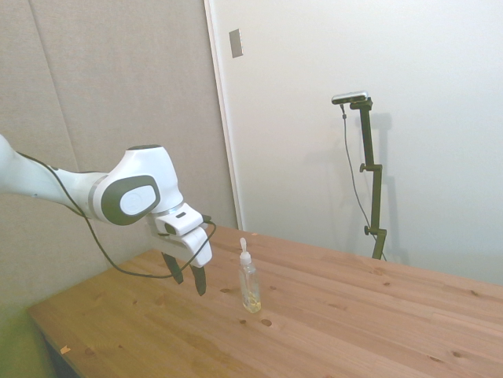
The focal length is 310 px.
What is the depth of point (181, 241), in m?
0.64
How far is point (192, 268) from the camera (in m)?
0.67
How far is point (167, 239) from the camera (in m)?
0.68
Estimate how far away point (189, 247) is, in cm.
61.2
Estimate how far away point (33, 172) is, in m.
0.53
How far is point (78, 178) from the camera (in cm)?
59.8
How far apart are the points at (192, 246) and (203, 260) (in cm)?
4.3
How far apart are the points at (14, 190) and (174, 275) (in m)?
0.38
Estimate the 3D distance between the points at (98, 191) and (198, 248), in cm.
21.3
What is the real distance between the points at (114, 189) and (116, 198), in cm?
1.6
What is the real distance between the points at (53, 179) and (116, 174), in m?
0.12
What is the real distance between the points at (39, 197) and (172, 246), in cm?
26.5
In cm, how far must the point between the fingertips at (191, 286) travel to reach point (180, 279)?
4.1
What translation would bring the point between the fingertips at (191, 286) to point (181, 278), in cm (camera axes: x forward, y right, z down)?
2.6, -3.0, -1.1
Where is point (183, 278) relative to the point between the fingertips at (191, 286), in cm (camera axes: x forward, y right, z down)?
3.1, -2.6, -1.0
